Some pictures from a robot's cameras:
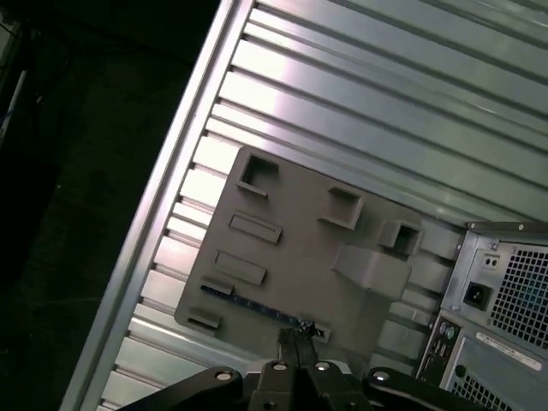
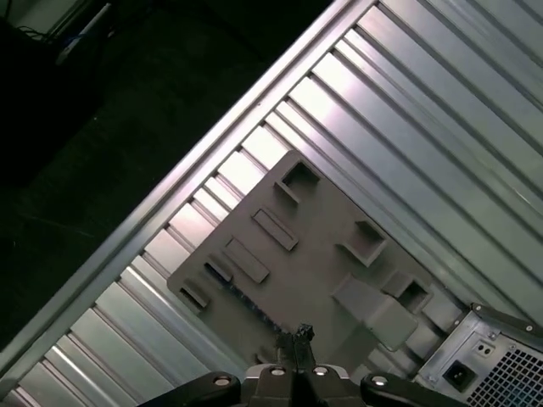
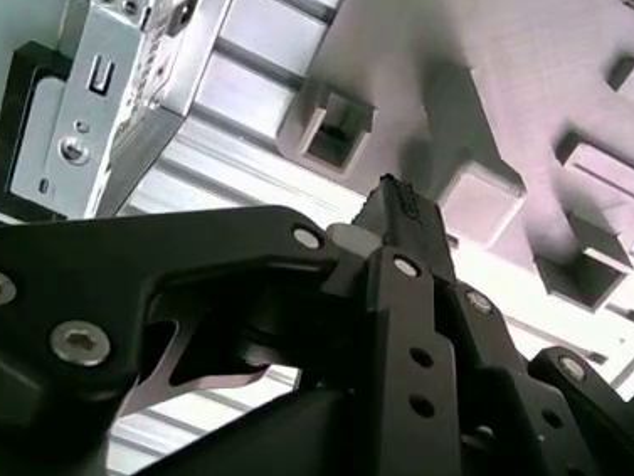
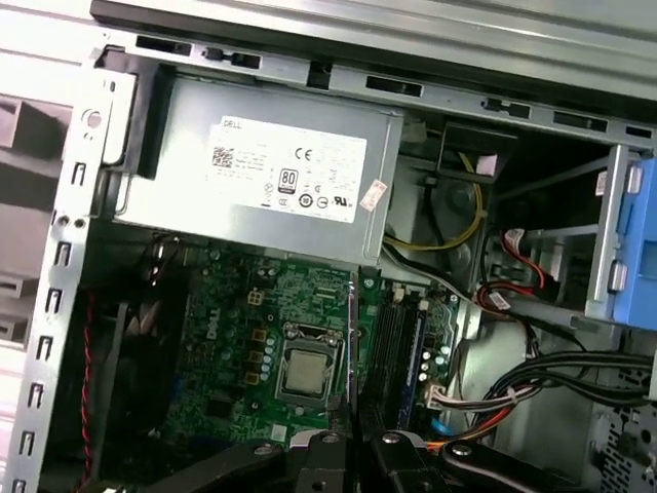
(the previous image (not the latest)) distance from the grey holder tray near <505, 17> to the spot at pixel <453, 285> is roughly 24.7 cm
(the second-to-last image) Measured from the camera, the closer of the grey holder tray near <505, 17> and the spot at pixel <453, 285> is the spot at pixel <453, 285>.
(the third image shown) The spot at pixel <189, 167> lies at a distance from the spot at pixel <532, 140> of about 19.7 cm.
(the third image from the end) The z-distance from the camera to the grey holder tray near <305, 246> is 37.1 cm.
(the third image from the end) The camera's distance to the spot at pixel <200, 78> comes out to 120.1 cm.
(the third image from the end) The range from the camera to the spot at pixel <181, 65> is 120.6 cm.
